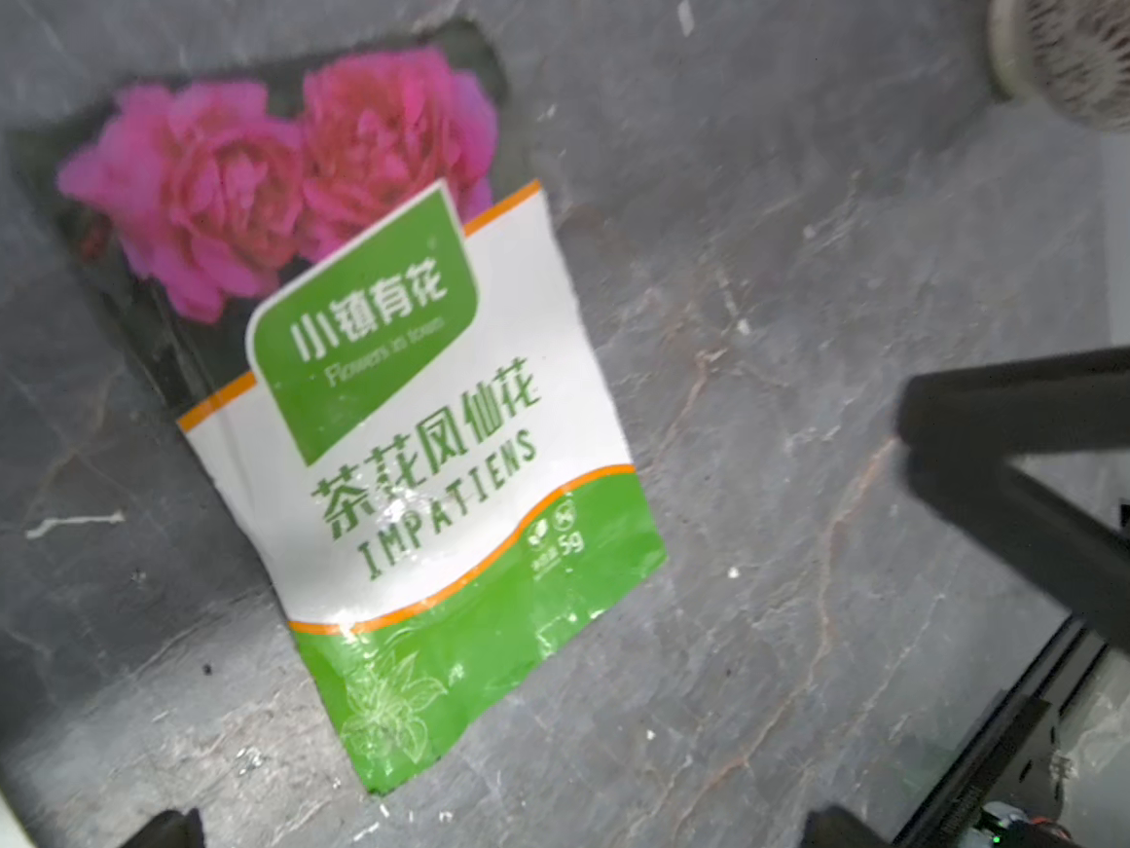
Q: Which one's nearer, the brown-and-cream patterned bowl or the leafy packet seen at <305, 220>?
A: leafy packet
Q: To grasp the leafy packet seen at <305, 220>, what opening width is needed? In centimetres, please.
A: 10.1
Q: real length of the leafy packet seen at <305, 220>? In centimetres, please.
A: 14.9
